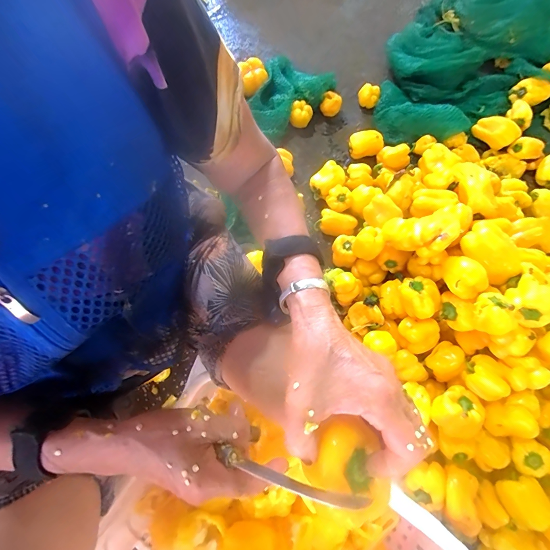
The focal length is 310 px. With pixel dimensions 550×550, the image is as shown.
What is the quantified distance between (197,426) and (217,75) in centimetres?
28.0

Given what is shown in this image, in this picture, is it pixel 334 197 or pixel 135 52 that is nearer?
pixel 135 52

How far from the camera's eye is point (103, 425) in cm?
25.6

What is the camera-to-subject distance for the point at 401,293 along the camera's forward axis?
0.663 meters

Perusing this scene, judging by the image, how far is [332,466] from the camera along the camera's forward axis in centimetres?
23.0

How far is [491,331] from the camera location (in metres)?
0.562

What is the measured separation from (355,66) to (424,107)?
0.999 feet

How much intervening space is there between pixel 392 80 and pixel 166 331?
3.445ft

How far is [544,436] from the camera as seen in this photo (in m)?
0.640

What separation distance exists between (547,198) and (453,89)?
43.8 centimetres

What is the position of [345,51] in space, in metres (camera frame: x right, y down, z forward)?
(0.237, -0.755, 1.064)

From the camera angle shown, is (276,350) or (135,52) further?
(276,350)

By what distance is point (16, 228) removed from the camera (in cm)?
18.3

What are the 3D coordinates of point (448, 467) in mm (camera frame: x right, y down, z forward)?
(340, 377, 616)

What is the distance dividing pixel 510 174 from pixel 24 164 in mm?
1099

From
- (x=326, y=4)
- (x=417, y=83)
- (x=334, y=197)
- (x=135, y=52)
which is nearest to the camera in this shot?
(x=135, y=52)

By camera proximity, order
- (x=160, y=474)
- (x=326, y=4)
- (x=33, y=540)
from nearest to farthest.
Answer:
(x=160, y=474), (x=33, y=540), (x=326, y=4)

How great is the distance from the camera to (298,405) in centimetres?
22.1

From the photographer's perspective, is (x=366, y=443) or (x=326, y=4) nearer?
(x=366, y=443)

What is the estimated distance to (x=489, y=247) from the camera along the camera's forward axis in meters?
0.626

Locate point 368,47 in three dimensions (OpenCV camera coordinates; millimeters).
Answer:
(310, -758, 1049)

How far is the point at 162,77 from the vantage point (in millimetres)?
199

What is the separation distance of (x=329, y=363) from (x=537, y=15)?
1.366 metres
